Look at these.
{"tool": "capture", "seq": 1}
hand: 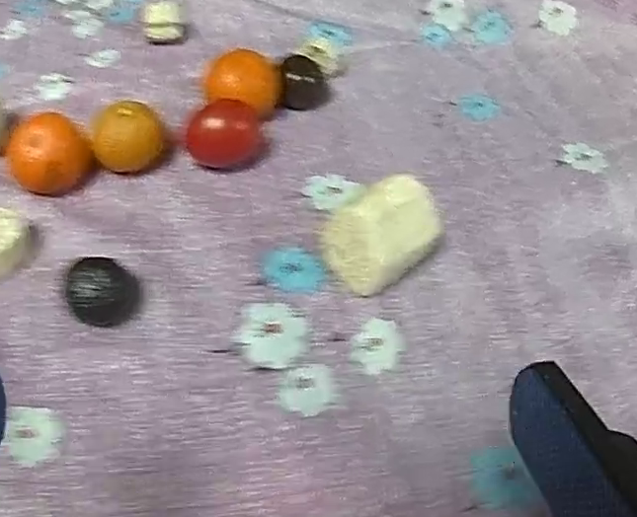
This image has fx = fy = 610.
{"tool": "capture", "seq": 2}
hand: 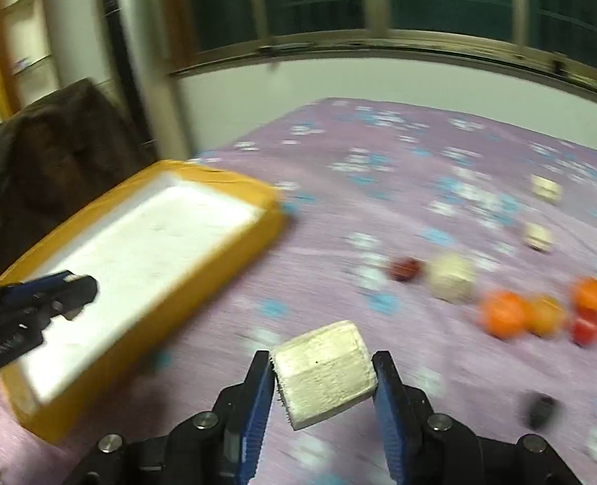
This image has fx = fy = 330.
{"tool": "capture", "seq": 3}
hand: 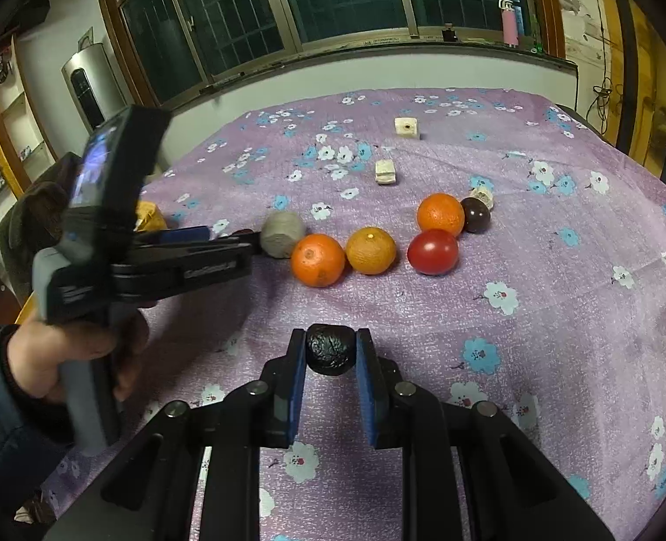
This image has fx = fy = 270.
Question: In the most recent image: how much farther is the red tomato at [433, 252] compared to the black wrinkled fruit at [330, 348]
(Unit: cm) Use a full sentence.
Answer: The additional distance from the camera to the red tomato at [433, 252], beyond the black wrinkled fruit at [330, 348], is 4.5 cm.

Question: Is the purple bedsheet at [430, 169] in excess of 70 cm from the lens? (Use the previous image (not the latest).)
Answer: No

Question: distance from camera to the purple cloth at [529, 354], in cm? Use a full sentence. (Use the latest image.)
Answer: From the lens, the purple cloth at [529, 354] is about 11.0 cm away.

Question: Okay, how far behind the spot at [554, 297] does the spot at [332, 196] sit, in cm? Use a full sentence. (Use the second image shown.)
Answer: How much farther the spot at [332, 196] is than the spot at [554, 297] from the camera: 15.9 cm.

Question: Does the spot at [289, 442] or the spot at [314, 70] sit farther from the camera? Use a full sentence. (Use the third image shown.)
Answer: Depth comparison of the spot at [289, 442] and the spot at [314, 70]: the farther is the spot at [314, 70].

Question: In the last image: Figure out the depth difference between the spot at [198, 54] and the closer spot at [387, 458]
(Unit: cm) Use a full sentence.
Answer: Relative to the spot at [387, 458], the spot at [198, 54] is further back by 96.0 cm.

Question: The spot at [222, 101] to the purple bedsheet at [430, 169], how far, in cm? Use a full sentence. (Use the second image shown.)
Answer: The straight-line distance between the spot at [222, 101] and the purple bedsheet at [430, 169] is 163.5 cm.

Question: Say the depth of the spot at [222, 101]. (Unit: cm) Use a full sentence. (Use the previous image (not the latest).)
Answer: Seen from the camera, the spot at [222, 101] lies at a depth of 171.5 cm.

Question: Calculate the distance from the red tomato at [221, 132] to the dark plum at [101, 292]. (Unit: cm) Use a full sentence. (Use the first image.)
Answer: The distance separating the red tomato at [221, 132] and the dark plum at [101, 292] is roughly 8.2 cm.

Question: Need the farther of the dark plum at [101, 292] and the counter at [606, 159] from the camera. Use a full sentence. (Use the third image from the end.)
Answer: Comparing the counter at [606, 159] and the dark plum at [101, 292], the more distant object is the counter.

